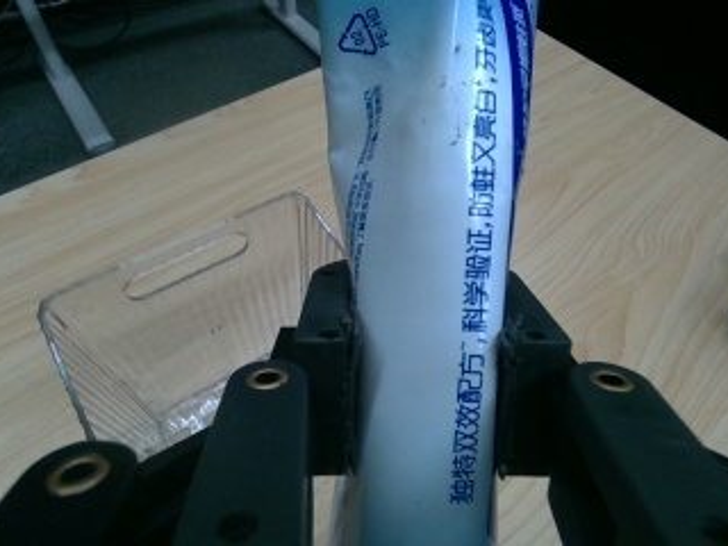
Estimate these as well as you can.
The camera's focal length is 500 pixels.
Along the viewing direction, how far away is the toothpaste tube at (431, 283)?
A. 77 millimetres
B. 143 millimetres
A. 77 millimetres
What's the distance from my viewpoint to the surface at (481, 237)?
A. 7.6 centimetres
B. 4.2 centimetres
A. 7.6 centimetres
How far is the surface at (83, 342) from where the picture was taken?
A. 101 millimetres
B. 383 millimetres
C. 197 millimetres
C. 197 millimetres
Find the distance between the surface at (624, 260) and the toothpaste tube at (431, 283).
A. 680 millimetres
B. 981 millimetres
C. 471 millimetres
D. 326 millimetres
D. 326 millimetres
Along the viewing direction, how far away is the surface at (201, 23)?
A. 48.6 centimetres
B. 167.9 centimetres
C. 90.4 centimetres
B. 167.9 centimetres
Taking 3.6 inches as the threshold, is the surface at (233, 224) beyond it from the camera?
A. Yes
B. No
A. Yes
